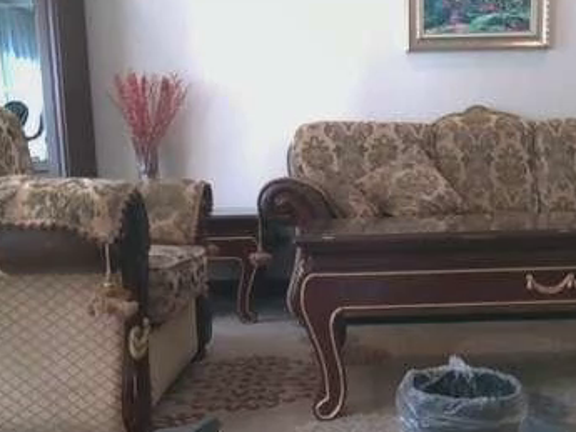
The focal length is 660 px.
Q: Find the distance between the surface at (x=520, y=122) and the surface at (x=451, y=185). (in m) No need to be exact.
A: 0.5 m
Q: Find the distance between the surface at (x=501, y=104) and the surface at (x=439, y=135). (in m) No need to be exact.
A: 0.5 m
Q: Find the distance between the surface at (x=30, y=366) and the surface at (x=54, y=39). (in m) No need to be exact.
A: 2.3 m
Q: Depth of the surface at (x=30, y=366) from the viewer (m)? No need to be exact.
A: I'd estimate 1.6 m.
